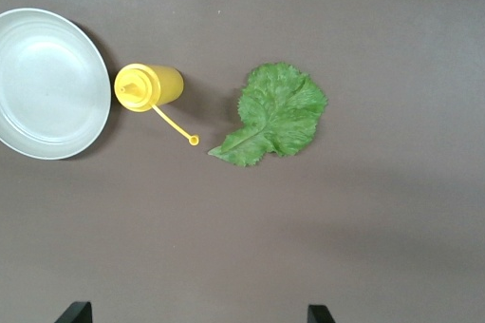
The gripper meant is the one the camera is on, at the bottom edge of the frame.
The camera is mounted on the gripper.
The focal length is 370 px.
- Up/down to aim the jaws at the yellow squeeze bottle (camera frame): up
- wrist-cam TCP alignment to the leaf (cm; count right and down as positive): (8.9, -12.1)
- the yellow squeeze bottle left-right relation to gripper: left
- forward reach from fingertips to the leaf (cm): 34.2
